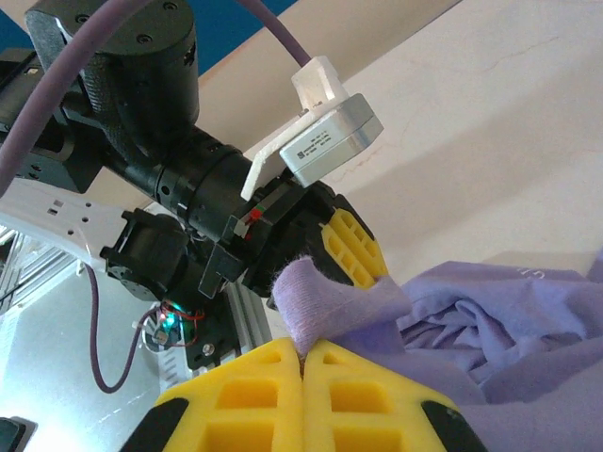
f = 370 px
Seen from the camera, the point at [286, 259] lies at a depth of 21 cm.
The depth at the point at [116, 81] is 16 cm.
Of the pair the point at [276, 362] and the point at [117, 196], the one farther out is the point at [117, 196].
Looking through the camera, the point at [355, 129] is about 17 cm away.
From the look of it, the point at [465, 58] is 51 cm from the camera.
The point at [127, 56] is at a depth of 15 cm.
The distance of the point at [117, 196] from the point at [116, 81] is about 60 cm.
